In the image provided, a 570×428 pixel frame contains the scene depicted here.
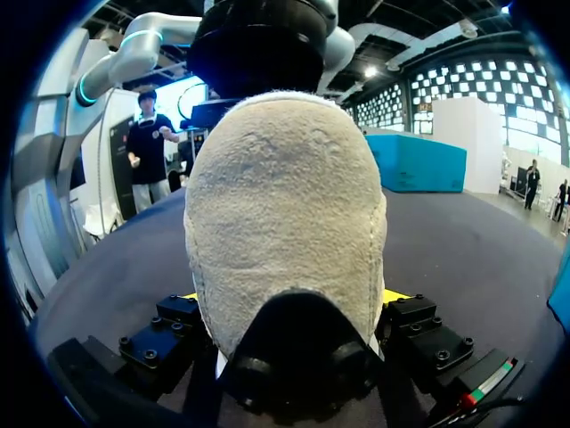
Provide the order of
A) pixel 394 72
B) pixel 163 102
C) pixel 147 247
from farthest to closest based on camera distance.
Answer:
pixel 394 72 > pixel 163 102 > pixel 147 247

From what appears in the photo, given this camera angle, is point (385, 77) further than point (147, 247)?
Yes

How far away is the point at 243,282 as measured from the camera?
0.051 meters

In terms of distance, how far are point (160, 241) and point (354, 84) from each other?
7.852m

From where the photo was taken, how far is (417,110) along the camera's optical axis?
4.601 metres

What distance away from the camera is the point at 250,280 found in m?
0.051

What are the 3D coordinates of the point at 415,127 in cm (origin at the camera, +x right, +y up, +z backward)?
(400.7, 311.8, -488.2)

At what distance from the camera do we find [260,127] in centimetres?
5.0

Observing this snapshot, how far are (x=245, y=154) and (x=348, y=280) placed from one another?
48 millimetres

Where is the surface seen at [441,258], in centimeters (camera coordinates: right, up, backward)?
(15.8, -4.3, -15.8)

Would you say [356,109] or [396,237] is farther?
[356,109]

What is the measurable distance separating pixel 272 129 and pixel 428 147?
0.483 meters

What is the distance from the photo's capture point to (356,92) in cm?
584.0

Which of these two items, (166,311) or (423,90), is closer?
(166,311)

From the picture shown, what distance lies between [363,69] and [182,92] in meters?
6.386

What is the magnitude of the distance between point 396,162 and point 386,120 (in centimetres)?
698.1

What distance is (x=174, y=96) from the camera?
1454mm

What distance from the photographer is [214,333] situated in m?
0.056

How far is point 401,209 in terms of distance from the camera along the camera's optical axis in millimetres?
299

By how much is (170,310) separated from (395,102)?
747.6cm

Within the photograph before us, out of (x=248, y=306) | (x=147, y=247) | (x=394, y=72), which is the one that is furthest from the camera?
(x=394, y=72)

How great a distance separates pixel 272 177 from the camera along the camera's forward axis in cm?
5.1

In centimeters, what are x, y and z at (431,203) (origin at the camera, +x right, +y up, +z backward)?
(28.6, 3.2, -32.5)
